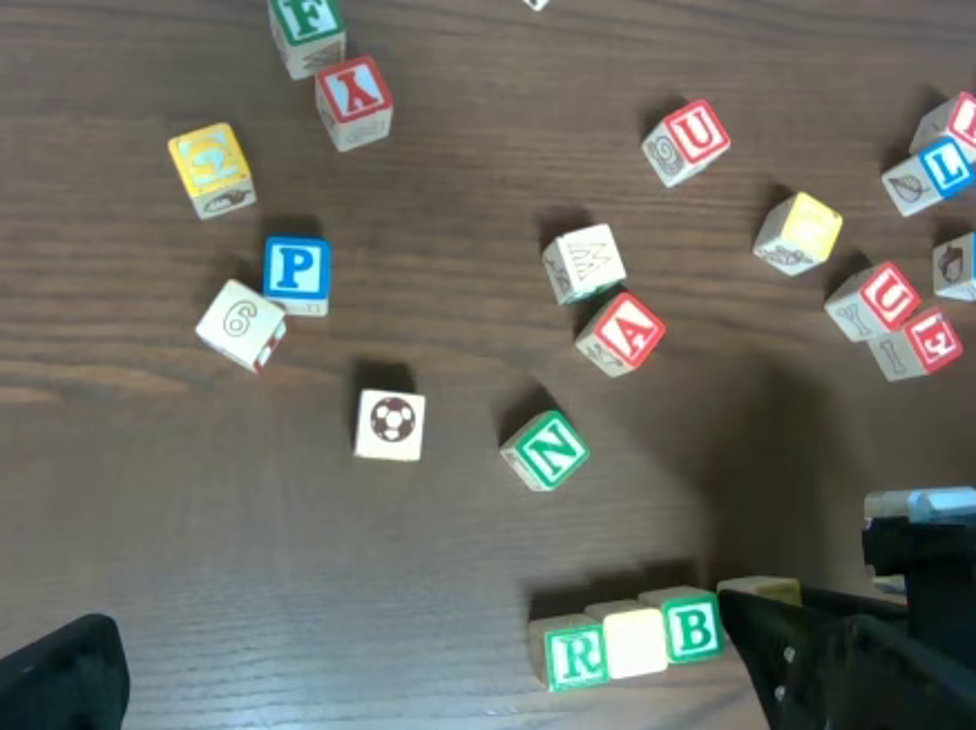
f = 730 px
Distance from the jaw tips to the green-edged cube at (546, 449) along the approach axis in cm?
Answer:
Roughly 23.7 centimeters ahead of the tips.
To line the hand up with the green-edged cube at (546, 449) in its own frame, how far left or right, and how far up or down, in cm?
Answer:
The alignment correction needed for the green-edged cube at (546, 449) in the gripper frame is 3.7 centimeters right and 10.4 centimeters down.
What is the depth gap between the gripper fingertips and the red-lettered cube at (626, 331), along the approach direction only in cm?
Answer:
Something like 27.5 centimeters.
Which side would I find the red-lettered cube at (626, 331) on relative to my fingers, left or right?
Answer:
Pretty sure it's right.
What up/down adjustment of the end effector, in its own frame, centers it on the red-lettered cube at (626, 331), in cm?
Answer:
The up/down offset of the red-lettered cube at (626, 331) from the tool axis, in the tool frame, is 5.7 centimeters down.
